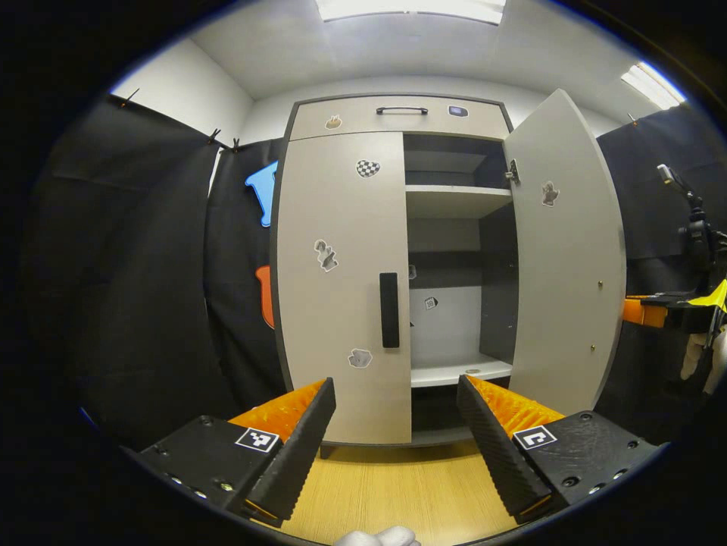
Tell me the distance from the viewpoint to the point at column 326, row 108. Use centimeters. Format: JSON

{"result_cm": 45.2}

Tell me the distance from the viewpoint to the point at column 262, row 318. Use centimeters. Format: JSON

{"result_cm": 93.1}

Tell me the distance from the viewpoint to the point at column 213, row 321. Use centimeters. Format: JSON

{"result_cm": 92.6}

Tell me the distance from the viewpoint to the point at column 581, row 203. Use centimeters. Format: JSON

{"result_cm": 22.6}

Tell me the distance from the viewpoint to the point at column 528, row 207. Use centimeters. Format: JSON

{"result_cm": 36.7}

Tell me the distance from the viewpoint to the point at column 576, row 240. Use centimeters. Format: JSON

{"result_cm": 24.9}

